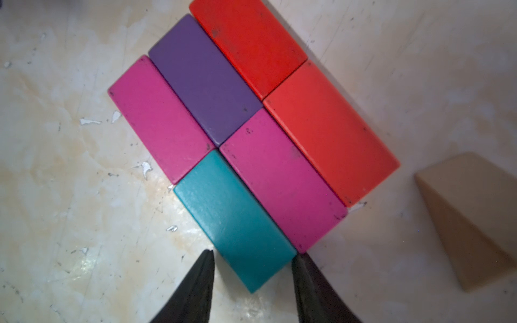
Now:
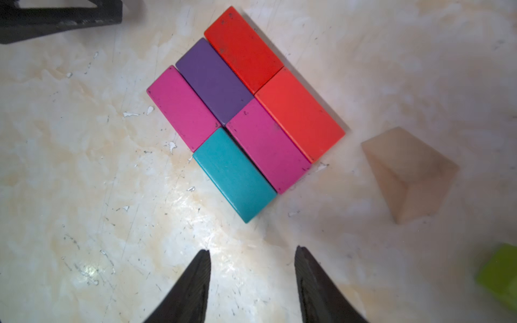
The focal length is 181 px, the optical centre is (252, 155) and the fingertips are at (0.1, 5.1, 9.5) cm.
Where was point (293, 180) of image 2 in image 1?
[321, 233]
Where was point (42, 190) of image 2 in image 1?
out of view
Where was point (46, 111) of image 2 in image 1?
out of view
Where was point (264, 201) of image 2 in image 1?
[277, 263]
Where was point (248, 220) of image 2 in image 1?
[254, 289]
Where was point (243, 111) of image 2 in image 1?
[245, 127]
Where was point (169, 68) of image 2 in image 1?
[140, 59]
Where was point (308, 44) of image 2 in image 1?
[340, 27]
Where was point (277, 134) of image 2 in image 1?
[297, 164]
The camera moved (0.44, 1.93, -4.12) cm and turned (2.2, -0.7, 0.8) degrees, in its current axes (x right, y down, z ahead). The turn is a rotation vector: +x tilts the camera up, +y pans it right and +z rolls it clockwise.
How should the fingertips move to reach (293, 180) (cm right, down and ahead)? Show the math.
In image 1: (321, 233)
Lens distortion: small
Without the rotation = (321, 233) rotated by (-2.2, 0.7, -0.8) degrees = (326, 241)
Parallax in y = 241 − 180 = 61 px
Pixels from centre = 241 − 155 = 86 px
Depth = (focal length × move down − pixels from centre × move ahead) ÷ parallax = (181 × 1.93 − 86 × (-4.12)) ÷ 61 = (349.33 − (-354.32)) ÷ 61 = 703.65 ÷ 61 = 11.5 cm
Right of the camera = (x − centre x) × depth ÷ focal length = (293 − 252) × 11.5 ÷ 181 = 2.6 cm
Down from the camera = (y − centre y) × depth ÷ focal length = (180 − 155) × 11.5 ÷ 181 = 1.6 cm
Offset = (right, down, depth) − fingertips = (2.6, 1.6, 11.5) − (0.1, 5.1, 9.5) = (2.5, -3.5, 2.0) cm
Would the fingertips close on that exact spot? no
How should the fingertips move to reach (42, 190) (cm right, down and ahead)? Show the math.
In image 1: out of view, so can't triangulate
Estimated depth ≈ 16.3 cm
Right of the camera ≈ -18.9 cm
Down from the camera ≈ 3.0 cm
Offset = (right, down, depth) − fingertips = (-18.9, 3.0, 16.3) − (0.1, 5.1, 9.5) = (-19.0, -2.1, 6.8) cm
Would the fingertips close on that exact spot? no
